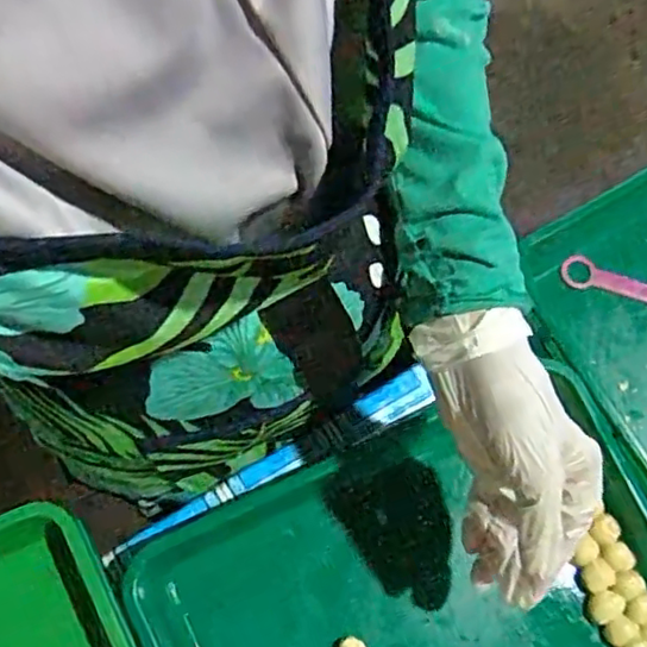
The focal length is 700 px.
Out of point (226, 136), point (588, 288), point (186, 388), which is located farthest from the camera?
point (588, 288)

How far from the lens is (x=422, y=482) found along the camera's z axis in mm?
524

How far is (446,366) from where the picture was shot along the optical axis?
365mm

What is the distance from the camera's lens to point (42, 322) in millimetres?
223

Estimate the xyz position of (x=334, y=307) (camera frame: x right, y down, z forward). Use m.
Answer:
(0.012, -0.009, 0.550)

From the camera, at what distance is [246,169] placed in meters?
0.225

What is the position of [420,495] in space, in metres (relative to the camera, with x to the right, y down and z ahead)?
(0.076, 0.134, 0.521)

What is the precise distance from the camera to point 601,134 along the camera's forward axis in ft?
5.728

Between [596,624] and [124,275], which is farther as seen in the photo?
[596,624]

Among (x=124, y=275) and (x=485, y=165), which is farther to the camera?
(x=485, y=165)

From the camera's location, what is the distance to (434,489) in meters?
0.521

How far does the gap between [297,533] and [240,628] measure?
7.9cm

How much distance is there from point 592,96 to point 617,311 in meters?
1.373

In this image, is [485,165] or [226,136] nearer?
[226,136]

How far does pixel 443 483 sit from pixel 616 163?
1.449 metres

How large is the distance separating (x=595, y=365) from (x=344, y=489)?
0.754ft

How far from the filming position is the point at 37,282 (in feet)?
0.697

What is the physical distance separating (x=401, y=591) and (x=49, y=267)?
15.03 inches

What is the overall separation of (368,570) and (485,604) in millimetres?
92

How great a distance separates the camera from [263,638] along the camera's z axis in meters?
0.489

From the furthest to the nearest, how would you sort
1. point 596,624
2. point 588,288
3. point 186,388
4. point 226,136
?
point 588,288
point 596,624
point 186,388
point 226,136

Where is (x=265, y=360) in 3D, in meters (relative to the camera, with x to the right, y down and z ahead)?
(-0.028, 0.022, 0.365)

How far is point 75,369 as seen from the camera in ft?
0.804
